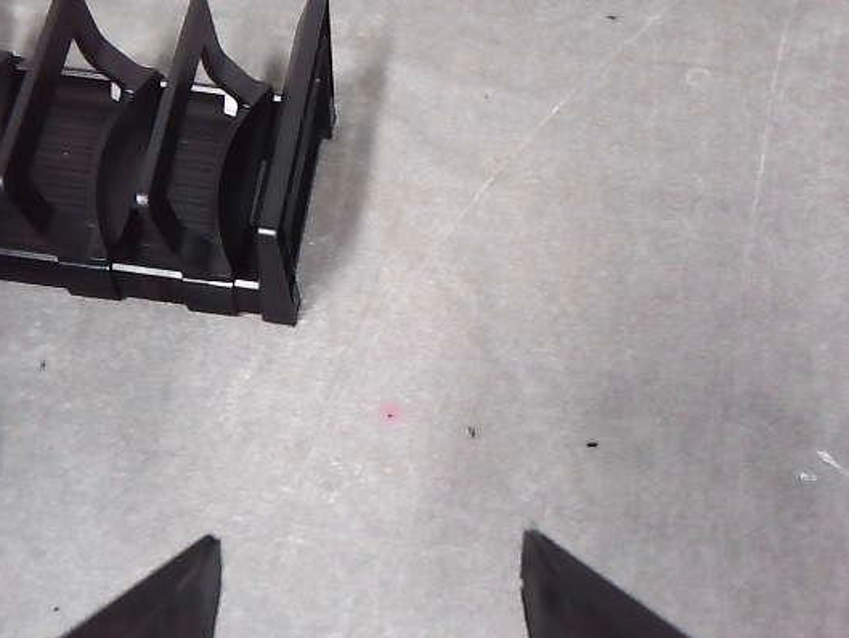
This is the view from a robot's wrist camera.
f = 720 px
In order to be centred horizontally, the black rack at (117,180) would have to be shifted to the right.
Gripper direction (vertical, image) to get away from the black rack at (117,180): down.
